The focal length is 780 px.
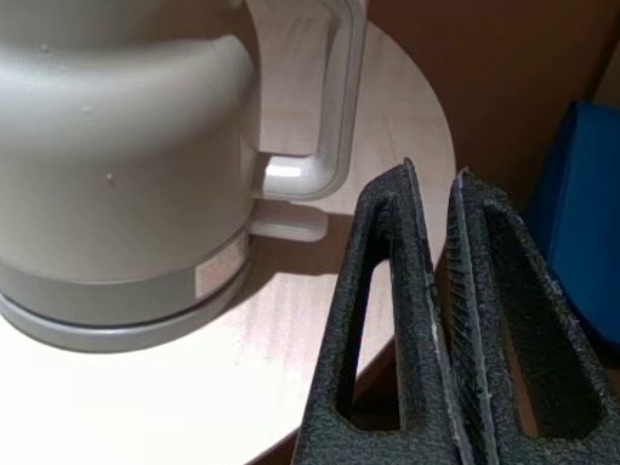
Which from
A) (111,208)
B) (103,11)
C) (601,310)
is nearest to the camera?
(103,11)

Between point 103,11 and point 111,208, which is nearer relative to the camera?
point 103,11

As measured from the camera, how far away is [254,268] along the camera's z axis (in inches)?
16.69

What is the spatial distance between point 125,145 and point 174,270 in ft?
0.248

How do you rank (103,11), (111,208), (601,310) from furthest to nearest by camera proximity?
(601,310) → (111,208) → (103,11)

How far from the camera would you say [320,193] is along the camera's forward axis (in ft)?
1.199

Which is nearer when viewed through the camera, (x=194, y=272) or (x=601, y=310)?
(x=194, y=272)

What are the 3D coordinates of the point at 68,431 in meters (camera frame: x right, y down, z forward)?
(-0.105, 0.088, 0.356)

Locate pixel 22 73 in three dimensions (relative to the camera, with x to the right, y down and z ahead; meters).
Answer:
(-0.097, -0.054, 0.277)

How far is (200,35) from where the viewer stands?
11.40 inches

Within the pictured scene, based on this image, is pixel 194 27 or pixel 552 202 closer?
pixel 194 27

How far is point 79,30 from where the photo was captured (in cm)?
26.7

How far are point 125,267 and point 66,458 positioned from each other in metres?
0.087

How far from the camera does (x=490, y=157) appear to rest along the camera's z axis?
3.012 ft

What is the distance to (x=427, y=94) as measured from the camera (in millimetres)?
556

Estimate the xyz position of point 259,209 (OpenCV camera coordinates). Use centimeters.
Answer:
(-2.4, -1.1, 38.9)

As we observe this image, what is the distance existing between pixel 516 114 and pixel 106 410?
0.644m

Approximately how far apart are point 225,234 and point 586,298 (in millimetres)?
456

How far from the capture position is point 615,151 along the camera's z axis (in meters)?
0.739

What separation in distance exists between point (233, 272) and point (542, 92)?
0.578m

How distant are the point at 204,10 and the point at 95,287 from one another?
13.0 centimetres

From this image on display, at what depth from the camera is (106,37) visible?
0.892 feet

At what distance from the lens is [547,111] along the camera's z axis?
872mm
